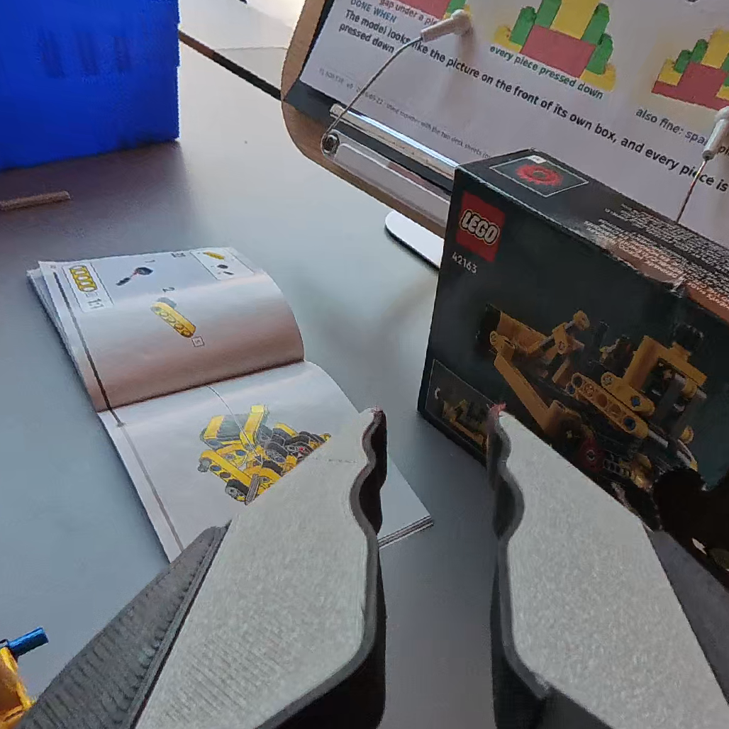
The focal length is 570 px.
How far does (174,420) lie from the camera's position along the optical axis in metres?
0.262

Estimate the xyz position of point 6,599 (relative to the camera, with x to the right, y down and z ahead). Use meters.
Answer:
(-0.119, 0.081, 0.199)

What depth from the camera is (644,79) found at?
275mm

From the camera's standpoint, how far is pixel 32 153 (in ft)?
1.448

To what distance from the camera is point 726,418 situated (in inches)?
6.32

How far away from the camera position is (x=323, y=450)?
0.117 metres

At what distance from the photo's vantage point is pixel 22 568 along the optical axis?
0.683 feet

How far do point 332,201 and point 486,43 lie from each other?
179mm

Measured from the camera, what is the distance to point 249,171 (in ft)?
1.608

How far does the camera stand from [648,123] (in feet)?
0.895

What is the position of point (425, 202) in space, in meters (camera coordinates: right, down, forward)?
(0.035, -0.080, 0.315)

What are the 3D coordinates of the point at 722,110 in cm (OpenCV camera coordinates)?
(15.5, -10.6, 25.0)

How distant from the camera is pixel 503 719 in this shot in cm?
6.9
